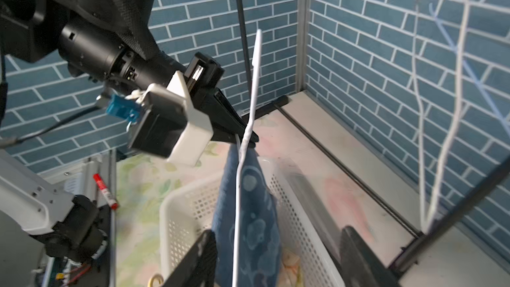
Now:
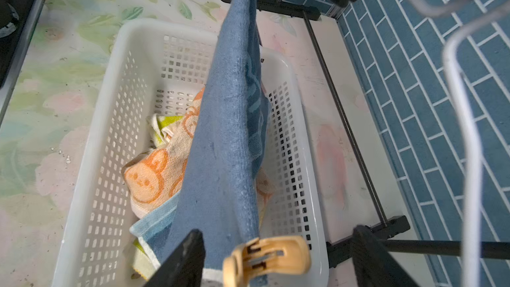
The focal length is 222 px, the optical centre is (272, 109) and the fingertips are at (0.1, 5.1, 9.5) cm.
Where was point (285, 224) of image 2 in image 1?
out of view
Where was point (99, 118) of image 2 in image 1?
[165, 274]
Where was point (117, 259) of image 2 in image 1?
out of view
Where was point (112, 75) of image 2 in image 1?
[164, 242]
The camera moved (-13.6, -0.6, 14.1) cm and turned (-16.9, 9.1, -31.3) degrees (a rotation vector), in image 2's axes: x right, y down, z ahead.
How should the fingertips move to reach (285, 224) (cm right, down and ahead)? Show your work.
Match in image 1: out of view, so can't triangulate
Depth by eye ≈ 32.9 cm
Right of the camera ≈ 2.0 cm
Down from the camera ≈ 15.9 cm
Offset = (right, down, depth) - fingertips = (2.0, 15.9, 32.9) - (0.1, 5.1, 9.5) = (1.9, 10.8, 23.4) cm
Would the fingertips close on that exact spot? no
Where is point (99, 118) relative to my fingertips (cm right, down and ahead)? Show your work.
Match in image 1: (165, 274)
Lens distortion: small, but non-square pixels can throw off triangulation
Depth by eye ≈ 23.7 cm
Right of the camera ≈ -18.5 cm
Down from the camera ≈ 0.8 cm
Offset = (right, down, depth) - fingertips = (-18.5, 0.8, 23.7) - (0.1, 5.1, 9.5) = (-18.6, -4.3, 14.2) cm
Would the fingertips close on that exact spot? no
